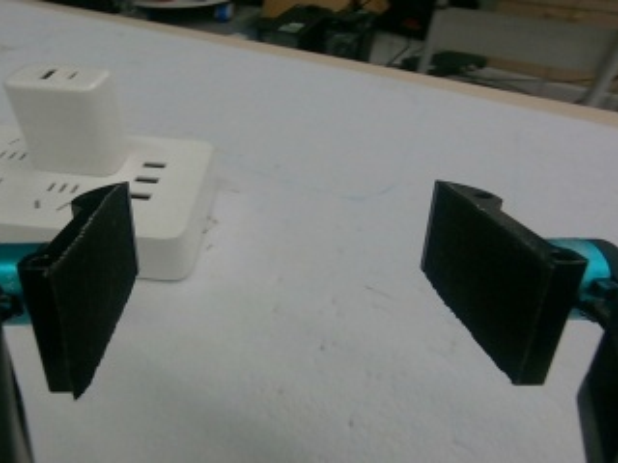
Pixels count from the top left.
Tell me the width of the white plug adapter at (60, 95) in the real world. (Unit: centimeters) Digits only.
4.9

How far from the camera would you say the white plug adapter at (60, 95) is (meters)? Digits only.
0.192

